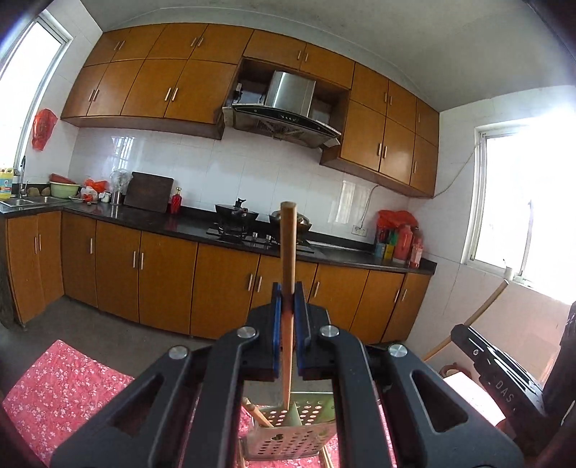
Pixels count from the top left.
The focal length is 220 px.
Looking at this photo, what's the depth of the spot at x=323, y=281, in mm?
~1436 mm
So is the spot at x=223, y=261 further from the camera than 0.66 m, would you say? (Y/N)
Y
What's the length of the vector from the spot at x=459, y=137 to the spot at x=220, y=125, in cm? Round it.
~215 cm
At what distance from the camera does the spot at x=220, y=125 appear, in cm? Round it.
~146 cm
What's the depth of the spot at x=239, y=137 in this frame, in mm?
~1705 mm
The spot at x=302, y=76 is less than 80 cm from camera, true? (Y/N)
N
